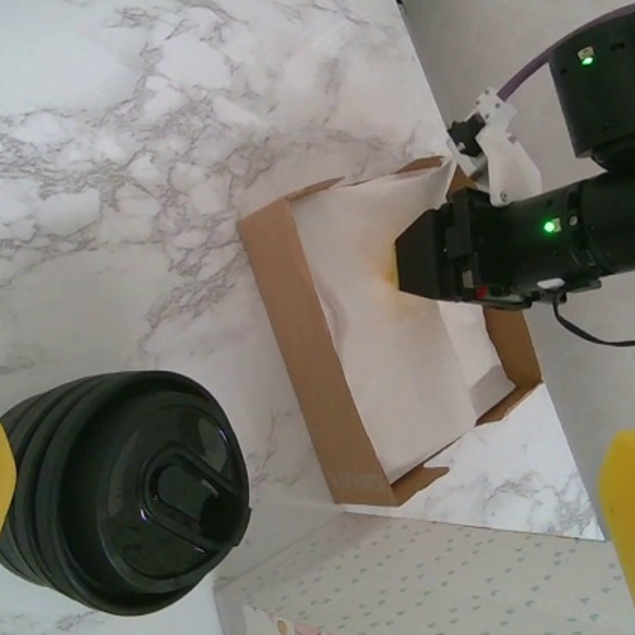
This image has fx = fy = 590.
> Looking at the image, is the brown cardboard box at (355, 473) situated on the gripper's left or right?
Right.
> Calculate the end-effector-frame translation, excluding approach, that aligns the gripper with the black squat cylinder at (131, 499).
0.062 metres left, 0.097 metres down.
> Looking at the wrist feed, should the fingers be moved up or down to point at the brown cardboard box at (355, 473)?
Down.
> Forward gap along the approach axis between gripper tips and the black squat cylinder at (131, 499)?
0.069 metres.
> Guess how far the brown cardboard box at (355, 473) is from the lens.
0.374 metres.
